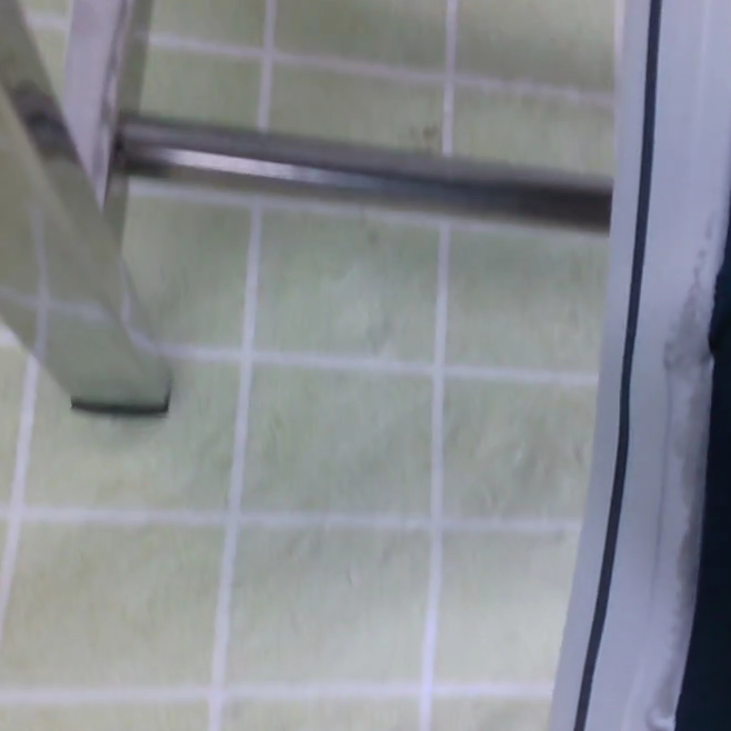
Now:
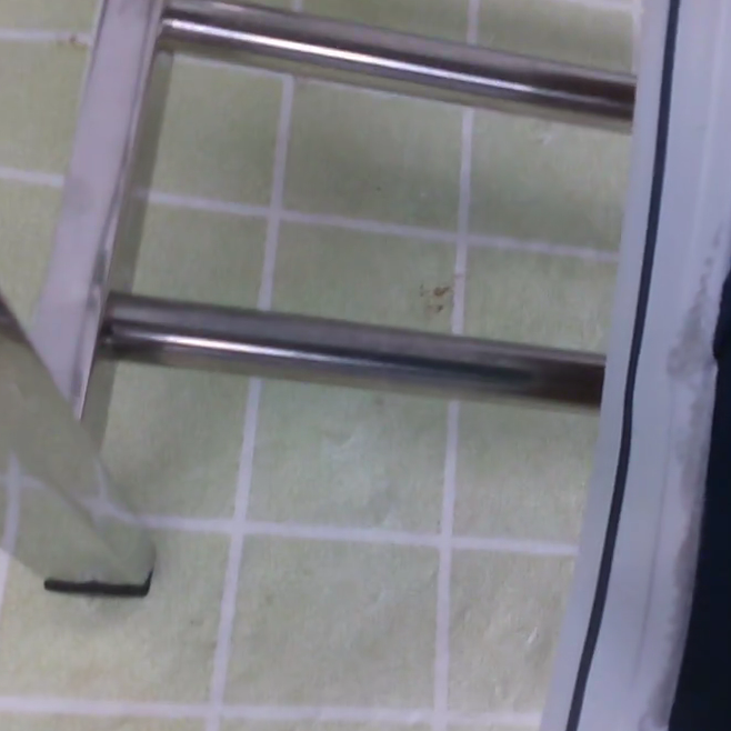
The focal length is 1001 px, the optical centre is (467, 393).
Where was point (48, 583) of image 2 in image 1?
[74, 405]
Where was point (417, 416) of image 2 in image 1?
[410, 252]
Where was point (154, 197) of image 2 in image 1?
[154, 36]
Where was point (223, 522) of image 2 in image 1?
[233, 351]
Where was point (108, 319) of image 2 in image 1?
[120, 134]
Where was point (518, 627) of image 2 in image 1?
[507, 444]
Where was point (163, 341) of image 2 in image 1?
[171, 161]
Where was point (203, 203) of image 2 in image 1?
[199, 47]
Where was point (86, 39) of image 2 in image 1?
out of view
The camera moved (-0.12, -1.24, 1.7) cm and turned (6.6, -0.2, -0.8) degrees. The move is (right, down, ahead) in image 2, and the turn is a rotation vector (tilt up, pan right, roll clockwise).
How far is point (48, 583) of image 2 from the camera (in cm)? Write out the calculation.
In image 1: (74, 405)
Lens distortion: small
Without the rotation = (74, 405) rotated by (-6.6, 0.2, 0.8) degrees = (74, 515)
Parallax in y = 515 - 583 = -68 px
Pixels from centre = 515 - 393 = 122 px
Depth = (focal length * move down - pixels from centre * move ahead) / parallax = (1001 * (-1.24) - 122 * 1.7) / (-68) = (-1241.24 - 207.4) / (-68) = -1448.64 / (-68) = 21.3 cm
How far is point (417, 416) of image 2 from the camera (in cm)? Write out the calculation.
In image 1: (410, 252)
Lens distortion: small
Without the rotation = (410, 252) rotated by (-6.6, 0.2, 0.8) degrees = (415, 367)
Parallax in y = 367 - 416 = -49 px
Pixels from centre = 367 - 393 = -26 px
Depth = (focal length * move down - pixels from centre * move ahead) / parallax = (1001 * (-1.24) - (-26) * 1.7) / (-49) = (-1241.24 - (-44.2)) / (-49) = -1197.04 / (-49) = 24.4 cm
